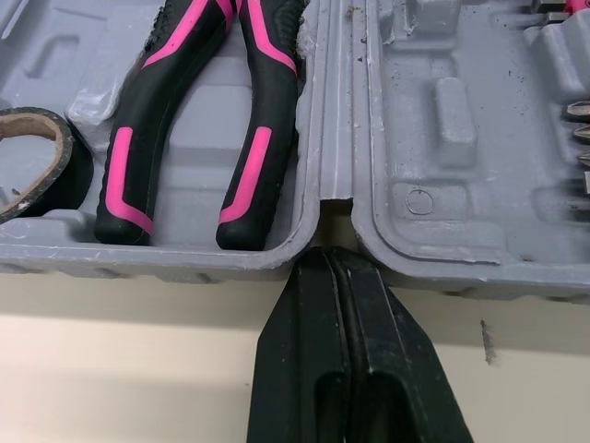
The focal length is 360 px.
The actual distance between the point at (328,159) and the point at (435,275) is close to 3.8 cm.
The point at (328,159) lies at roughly 9.2 cm from the camera.
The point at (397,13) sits 12.0 cm from the camera.
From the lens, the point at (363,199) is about 8.5 cm away.
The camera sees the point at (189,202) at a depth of 10.1 cm.
